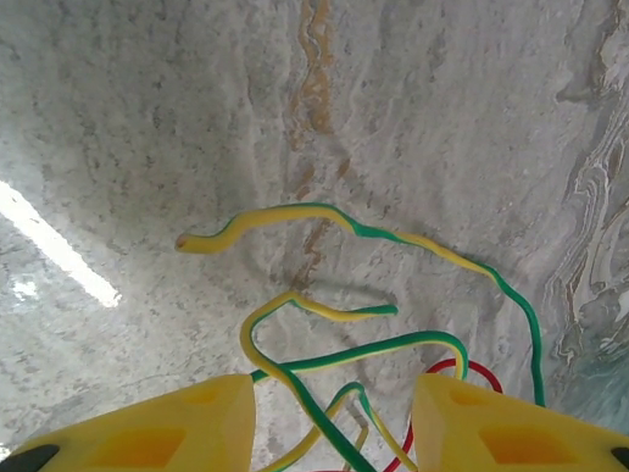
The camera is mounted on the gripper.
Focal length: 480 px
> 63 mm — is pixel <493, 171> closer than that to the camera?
nope
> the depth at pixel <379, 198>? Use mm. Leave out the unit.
121
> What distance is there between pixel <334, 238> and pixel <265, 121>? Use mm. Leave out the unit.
38
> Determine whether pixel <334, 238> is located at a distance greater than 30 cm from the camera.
nope
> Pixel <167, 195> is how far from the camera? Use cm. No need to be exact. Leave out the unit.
10
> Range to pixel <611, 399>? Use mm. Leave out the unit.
279
